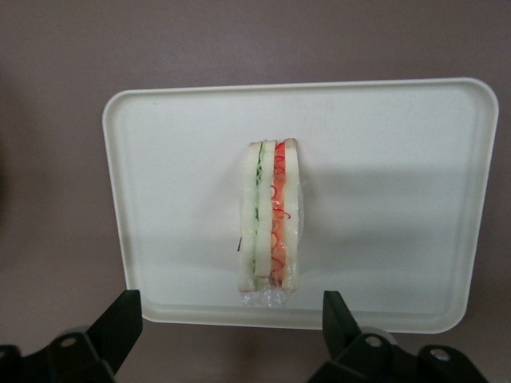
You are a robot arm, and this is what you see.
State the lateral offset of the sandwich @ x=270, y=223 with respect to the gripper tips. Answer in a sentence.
With respect to the gripper tips, the lateral displacement of the sandwich @ x=270, y=223 is 2 centimeters right.
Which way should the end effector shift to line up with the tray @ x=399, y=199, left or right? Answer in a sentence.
The side of the gripper that the tray @ x=399, y=199 is on is the right.
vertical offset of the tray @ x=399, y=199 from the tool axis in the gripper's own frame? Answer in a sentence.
For the arm to point straight at the tray @ x=399, y=199, its up/down shift in the gripper's own frame is 2 centimeters up.
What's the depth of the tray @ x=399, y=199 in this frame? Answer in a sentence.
The distance between the lens and the tray @ x=399, y=199 is 31 centimeters.
